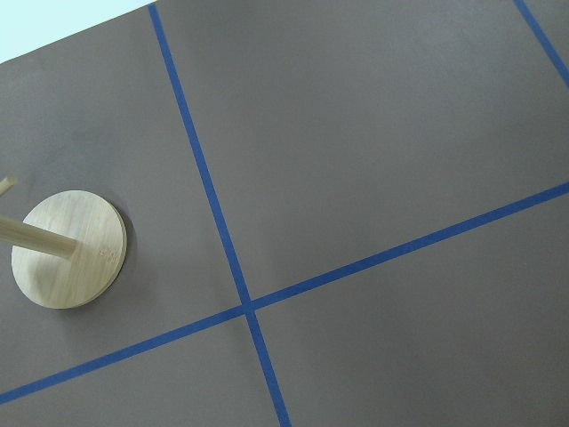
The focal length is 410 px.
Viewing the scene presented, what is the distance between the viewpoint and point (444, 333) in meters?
0.39

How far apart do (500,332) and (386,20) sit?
0.36 m

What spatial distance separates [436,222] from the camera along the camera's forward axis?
41.5cm

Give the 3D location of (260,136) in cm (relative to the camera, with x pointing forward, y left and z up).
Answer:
(45.9, 2.8, 8.8)

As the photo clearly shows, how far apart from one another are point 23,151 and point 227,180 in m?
0.25

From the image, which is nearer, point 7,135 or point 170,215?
point 170,215

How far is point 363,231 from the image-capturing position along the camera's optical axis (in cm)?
42.1

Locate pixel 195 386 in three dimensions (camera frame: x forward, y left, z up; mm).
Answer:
(402, 87, -166)

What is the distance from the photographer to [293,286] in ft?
1.36

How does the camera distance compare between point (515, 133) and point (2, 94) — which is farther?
point (2, 94)

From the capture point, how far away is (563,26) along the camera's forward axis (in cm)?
45.1

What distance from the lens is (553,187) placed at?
1.347 feet

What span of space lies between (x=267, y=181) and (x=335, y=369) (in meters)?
0.20

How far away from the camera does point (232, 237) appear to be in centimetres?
43.5

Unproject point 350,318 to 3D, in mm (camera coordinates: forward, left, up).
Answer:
(402, -64, -99)

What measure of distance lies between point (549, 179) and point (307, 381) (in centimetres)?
31.2

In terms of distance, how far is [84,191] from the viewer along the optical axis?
0.45 meters

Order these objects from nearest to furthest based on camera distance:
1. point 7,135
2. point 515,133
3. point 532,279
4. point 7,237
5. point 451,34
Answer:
point 7,237 → point 532,279 → point 515,133 → point 451,34 → point 7,135

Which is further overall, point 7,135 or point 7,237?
point 7,135

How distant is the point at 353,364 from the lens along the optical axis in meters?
0.39

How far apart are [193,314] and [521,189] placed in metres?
0.35

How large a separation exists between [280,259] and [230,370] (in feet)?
0.39

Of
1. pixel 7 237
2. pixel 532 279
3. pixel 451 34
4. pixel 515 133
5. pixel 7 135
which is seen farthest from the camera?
pixel 7 135
